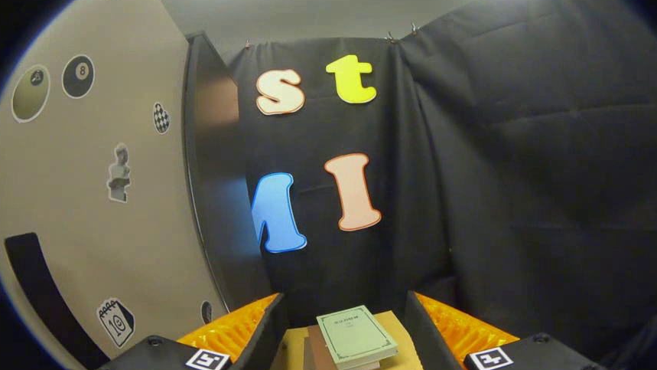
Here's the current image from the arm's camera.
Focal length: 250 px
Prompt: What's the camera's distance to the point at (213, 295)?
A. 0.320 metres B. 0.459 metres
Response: A. 0.320 metres

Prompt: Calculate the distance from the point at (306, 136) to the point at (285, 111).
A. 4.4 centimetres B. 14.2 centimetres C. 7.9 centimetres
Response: B. 14.2 centimetres

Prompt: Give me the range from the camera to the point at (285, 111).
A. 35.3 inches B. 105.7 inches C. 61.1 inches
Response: A. 35.3 inches

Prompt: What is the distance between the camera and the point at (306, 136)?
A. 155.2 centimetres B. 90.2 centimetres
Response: B. 90.2 centimetres

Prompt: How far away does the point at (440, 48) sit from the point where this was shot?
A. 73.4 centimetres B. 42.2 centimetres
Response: A. 73.4 centimetres

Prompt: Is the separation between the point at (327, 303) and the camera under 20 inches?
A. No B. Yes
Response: A. No

